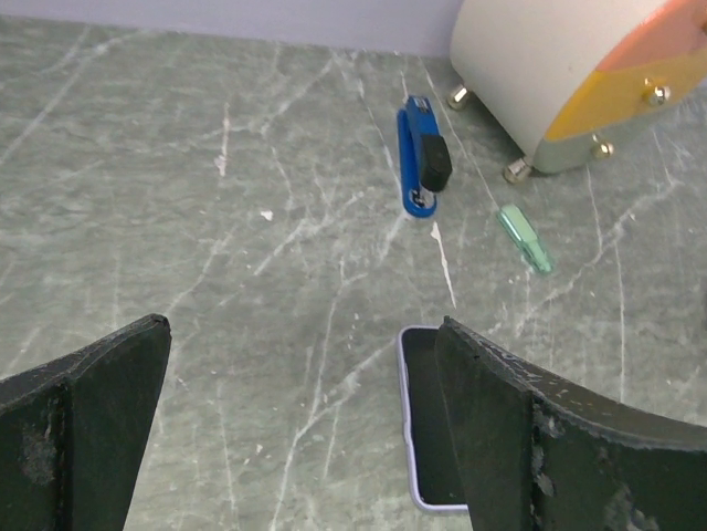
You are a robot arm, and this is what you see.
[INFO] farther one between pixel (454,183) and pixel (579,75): pixel (454,183)
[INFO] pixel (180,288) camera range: 16.4 in
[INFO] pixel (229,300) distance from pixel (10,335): 7.0 in
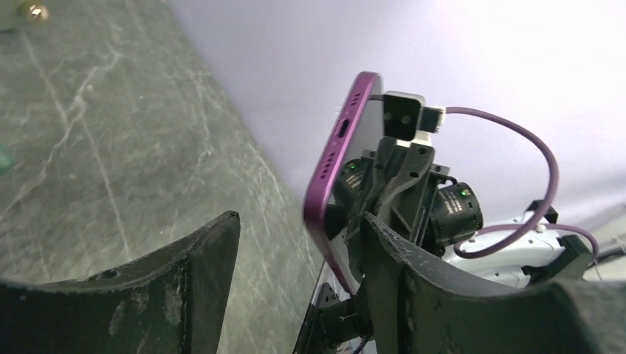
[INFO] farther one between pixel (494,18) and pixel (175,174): pixel (494,18)
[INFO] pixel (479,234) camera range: 16.0 in
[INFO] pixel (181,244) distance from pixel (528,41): 30.3 in
